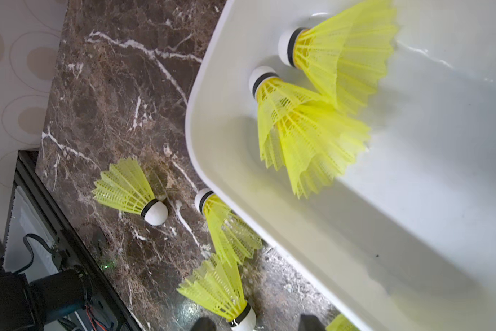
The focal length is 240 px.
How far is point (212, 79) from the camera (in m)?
0.186
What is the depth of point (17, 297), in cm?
31.5
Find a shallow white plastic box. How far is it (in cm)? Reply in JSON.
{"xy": [449, 243], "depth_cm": 16.8}
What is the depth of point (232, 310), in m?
0.232
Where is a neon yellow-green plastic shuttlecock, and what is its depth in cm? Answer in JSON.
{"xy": [235, 239], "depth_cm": 21.1}
